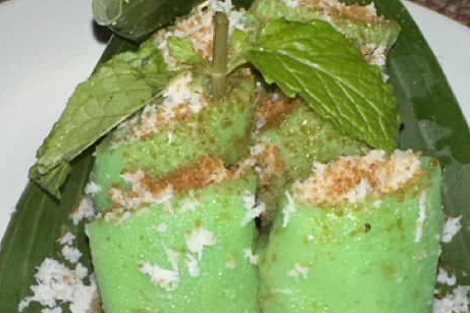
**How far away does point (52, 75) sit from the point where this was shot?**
36.8 centimeters.

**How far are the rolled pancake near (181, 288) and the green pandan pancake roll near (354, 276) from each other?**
4.2 centimeters.

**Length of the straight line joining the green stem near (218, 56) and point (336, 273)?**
6.2 centimeters.

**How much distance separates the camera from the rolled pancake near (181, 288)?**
31.7 centimeters.

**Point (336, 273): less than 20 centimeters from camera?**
No.

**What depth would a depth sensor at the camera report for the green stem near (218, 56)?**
32.9 centimeters.

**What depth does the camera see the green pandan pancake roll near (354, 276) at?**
31.7 centimeters.

